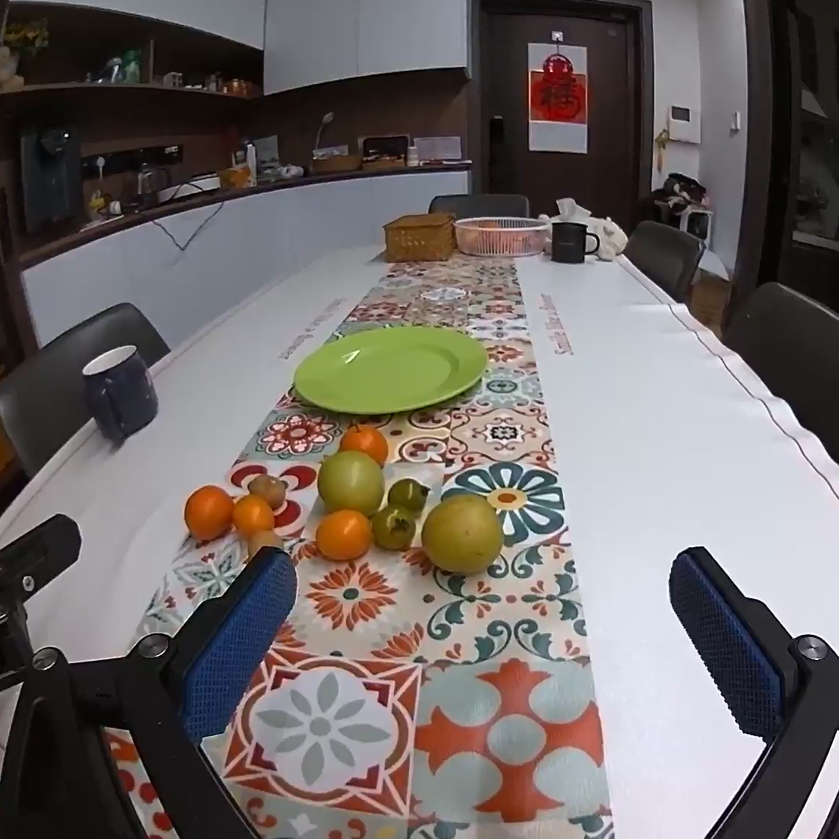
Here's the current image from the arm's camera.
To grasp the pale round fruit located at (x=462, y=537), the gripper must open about 1.9 inches.
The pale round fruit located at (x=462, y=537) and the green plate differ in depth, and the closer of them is the pale round fruit.
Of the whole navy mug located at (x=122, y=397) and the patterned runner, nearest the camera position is the patterned runner.
